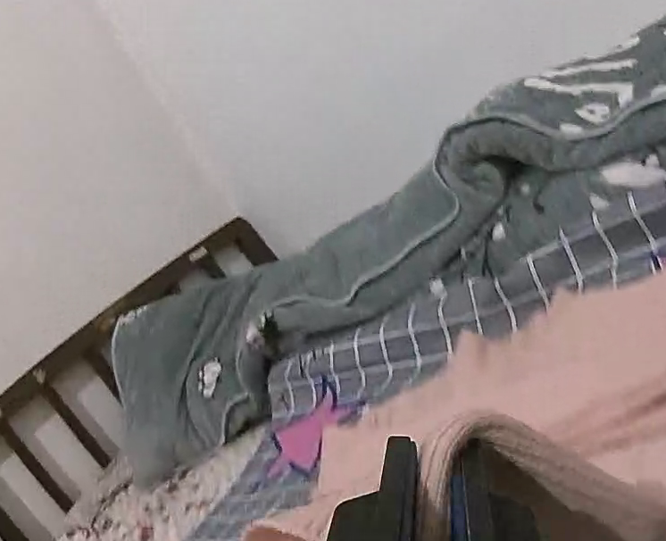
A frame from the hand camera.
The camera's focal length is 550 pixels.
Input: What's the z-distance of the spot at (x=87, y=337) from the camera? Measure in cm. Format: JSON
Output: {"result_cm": 112.1}
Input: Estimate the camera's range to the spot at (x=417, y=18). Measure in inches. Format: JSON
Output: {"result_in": 37.0}
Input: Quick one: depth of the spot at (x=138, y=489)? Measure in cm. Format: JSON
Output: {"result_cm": 95.6}
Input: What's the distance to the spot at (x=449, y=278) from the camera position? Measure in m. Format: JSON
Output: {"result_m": 0.655}
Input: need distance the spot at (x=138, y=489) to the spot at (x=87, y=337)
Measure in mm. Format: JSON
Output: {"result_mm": 355}
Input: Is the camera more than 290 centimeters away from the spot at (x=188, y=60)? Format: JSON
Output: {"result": false}
